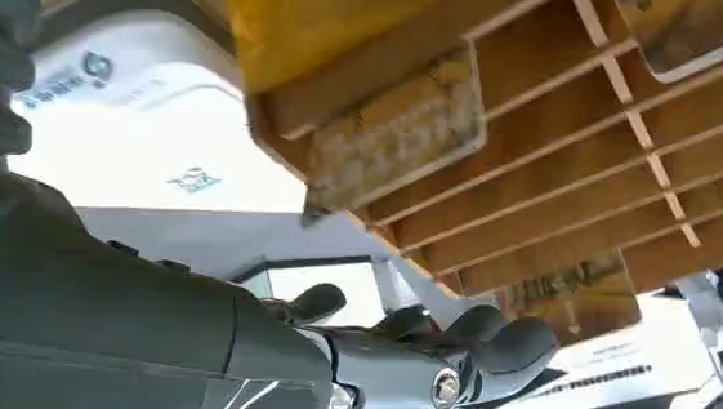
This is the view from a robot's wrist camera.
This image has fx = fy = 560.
(1) How far does the spot at pixel [447, 245] lie from the point of view of this shot? I need it in cm.
Solution: Around 23.5 cm.
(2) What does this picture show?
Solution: A dark grey robotic hand reaches out beneath a tilted brown rack divided into slots, with flat card-like pieces on it and bright white surfaces behind.
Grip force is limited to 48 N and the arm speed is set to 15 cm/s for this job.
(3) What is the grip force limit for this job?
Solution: 48 N
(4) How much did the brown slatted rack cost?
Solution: The photo can't show what the rack cost.
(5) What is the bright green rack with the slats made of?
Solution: The slatted rack is brown or orange-brown rather than bright green, and I can't be sure what it's made of.
